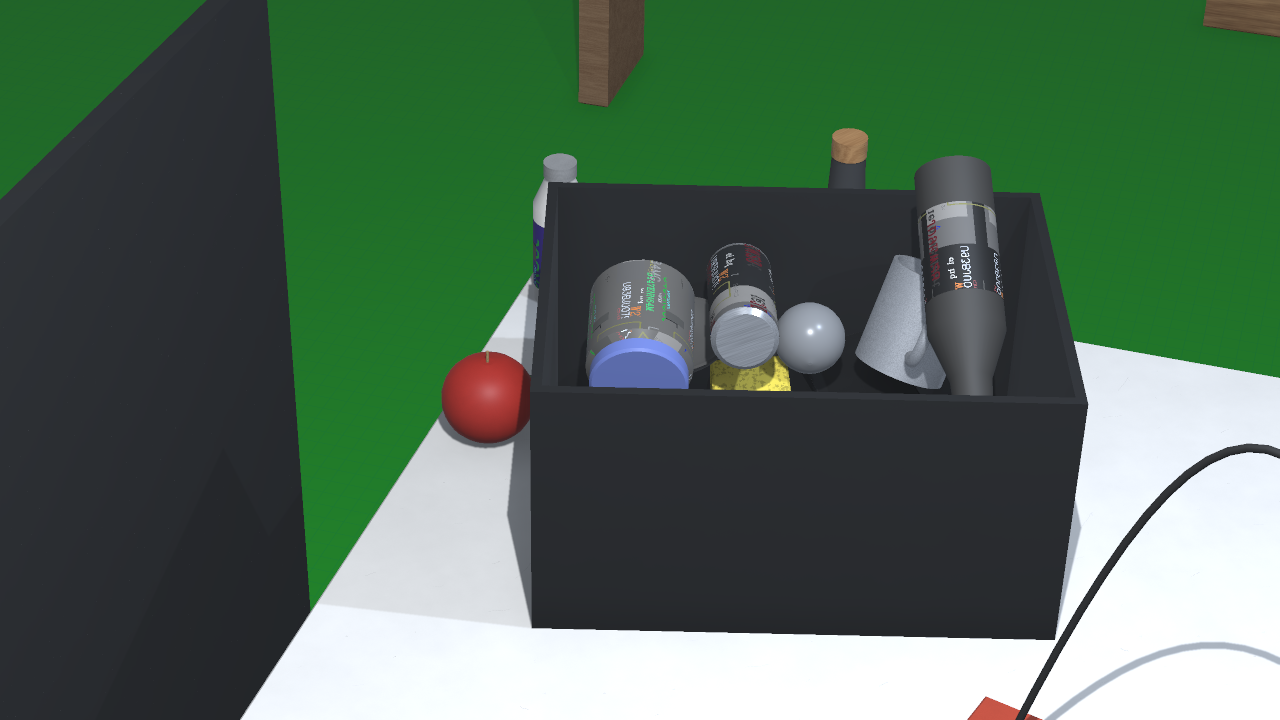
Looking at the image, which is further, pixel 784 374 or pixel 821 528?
pixel 784 374

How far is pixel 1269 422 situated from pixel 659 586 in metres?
0.603

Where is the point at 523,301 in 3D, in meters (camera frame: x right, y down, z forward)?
(-0.107, -0.054, 2.326)

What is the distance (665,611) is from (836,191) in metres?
0.380

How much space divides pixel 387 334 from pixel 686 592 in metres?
2.076

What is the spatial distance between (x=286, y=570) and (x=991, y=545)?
1017mm

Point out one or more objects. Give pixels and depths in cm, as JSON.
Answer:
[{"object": "jar", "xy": [641, 327], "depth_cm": 193.1}, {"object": "ball", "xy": [810, 338], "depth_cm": 199.7}]

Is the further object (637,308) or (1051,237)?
(1051,237)

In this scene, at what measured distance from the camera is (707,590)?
75.60 inches

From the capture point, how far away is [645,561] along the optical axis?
1906 mm

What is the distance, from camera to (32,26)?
4.792 m

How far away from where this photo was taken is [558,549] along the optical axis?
1900 mm

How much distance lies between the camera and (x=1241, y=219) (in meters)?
4.278

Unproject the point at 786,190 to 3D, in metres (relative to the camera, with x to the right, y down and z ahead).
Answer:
(0.119, -0.138, 2.064)

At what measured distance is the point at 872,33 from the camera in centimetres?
482.9

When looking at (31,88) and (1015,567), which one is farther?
(31,88)

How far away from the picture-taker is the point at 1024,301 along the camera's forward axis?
2.084 metres

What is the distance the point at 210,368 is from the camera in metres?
2.394
